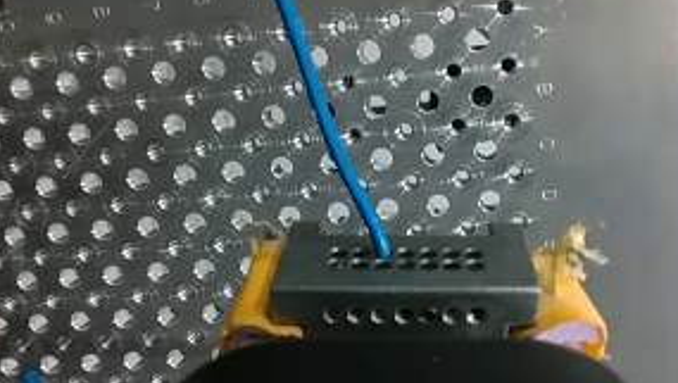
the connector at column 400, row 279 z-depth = 11.6 cm
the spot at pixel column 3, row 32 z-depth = 29.6 cm
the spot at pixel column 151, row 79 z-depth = 28.9 cm
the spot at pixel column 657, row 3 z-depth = 24.4 cm
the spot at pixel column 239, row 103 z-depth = 28.4 cm
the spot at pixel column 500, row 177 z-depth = 26.9 cm
